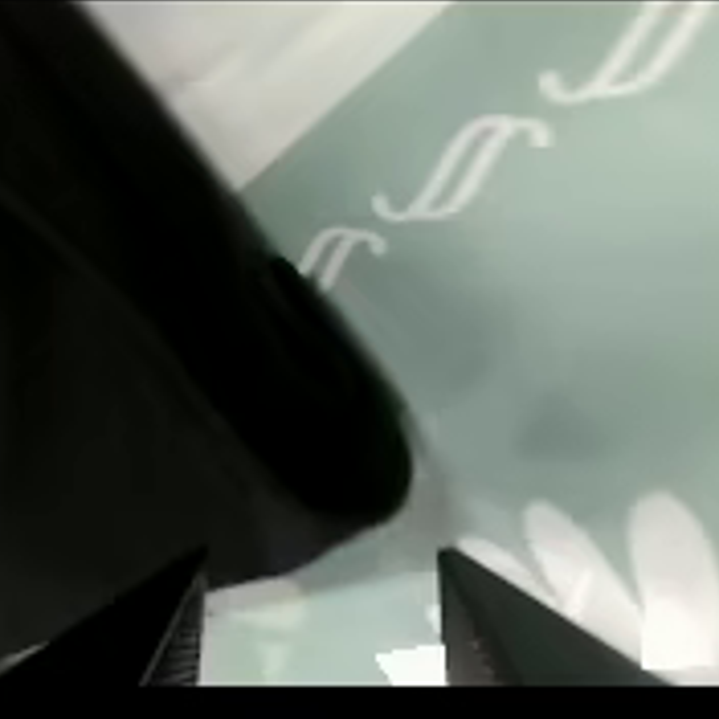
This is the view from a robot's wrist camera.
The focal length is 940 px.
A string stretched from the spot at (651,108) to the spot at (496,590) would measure 9cm.
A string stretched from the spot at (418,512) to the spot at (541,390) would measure 5cm.
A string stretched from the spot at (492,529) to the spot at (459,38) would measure 10cm.
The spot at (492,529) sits 19cm from the camera.
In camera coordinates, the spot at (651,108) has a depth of 14cm.
